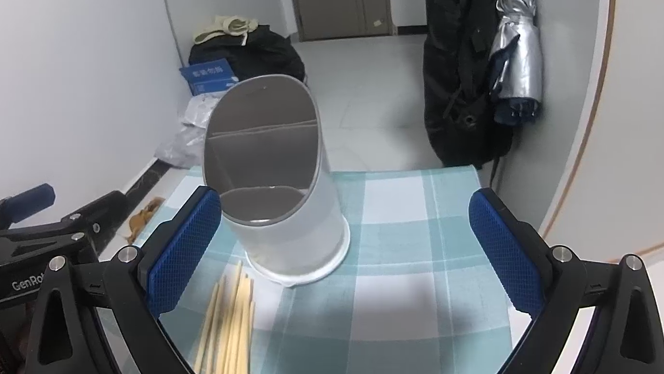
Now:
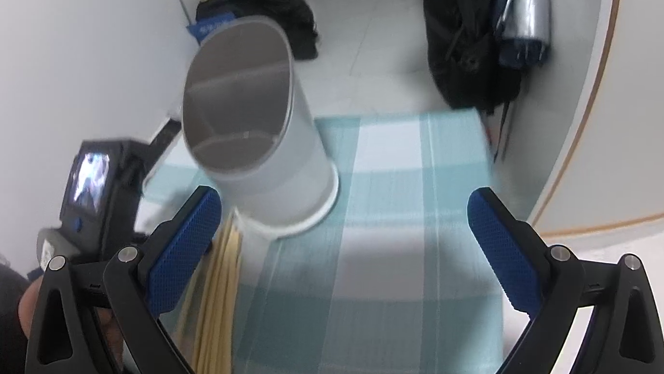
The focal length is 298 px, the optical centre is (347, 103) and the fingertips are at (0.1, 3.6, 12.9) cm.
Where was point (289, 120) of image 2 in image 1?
[318, 174]
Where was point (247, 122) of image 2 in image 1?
[272, 174]
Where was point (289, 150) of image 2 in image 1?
[314, 202]
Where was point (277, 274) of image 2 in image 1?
[292, 320]
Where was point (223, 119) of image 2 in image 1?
[246, 170]
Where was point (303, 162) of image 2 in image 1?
[326, 214]
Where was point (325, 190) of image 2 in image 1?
[339, 241]
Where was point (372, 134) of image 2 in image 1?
[379, 188]
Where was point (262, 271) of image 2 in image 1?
[277, 316]
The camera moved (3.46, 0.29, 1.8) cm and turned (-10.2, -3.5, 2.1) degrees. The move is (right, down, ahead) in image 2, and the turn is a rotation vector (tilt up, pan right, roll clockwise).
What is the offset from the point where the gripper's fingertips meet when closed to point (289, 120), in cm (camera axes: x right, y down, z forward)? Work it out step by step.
Match in image 1: (318, 174)
Lens distortion: small
Without the rotation = (318, 174) rotated by (10.2, 3.5, -2.1) degrees = (338, 120)
Shift in x = 338 - 289 = 49 px
Pixels from centre = 338 - 347 = -9 px
Depth = (focal length * move right - pixels from centre * move ahead) / shift = (298 * 3.46 - (-9) * 1.8) / 49 = (1031.08 - (-16.2)) / 49 = 1047.28 / 49 = 21.4 cm
Right of the camera ~ -4.3 cm
Down from the camera ~ 1.3 cm
Offset = (right, down, depth) - fingertips = (-4.3, 1.3, 21.4) - (0.1, 3.6, 12.9) = (-4.4, -2.3, 8.5) cm
Between the fingers? no
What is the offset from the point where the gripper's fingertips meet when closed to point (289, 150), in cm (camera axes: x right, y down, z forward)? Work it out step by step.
Match in image 1: (314, 202)
Lens distortion: small
Without the rotation = (314, 202) rotated by (10.2, 3.5, -2.1) degrees = (336, 146)
Shift in x = 336 - 289 = 47 px
Pixels from centre = 336 - 347 = -11 px
Depth = (focal length * move right - pixels from centre * move ahead) / shift = (298 * 3.46 - (-11) * 1.8) / 47 = (1031.08 - (-19.8)) / 47 = 1050.88 / 47 = 22.4 cm
Right of the camera = (x - centre x) * depth / focal length = (289 - 347) * 22.4 / 298 = -4.4 cm
Down from the camera = (y - centre y) * depth / focal length = (150 - 103) * 22.4 / 298 = 3.5 cm
Offset = (right, down, depth) - fingertips = (-4.4, 3.5, 22.4) - (0.1, 3.6, 12.9) = (-4.5, -0.1, 9.5) cm
Between the fingers? no
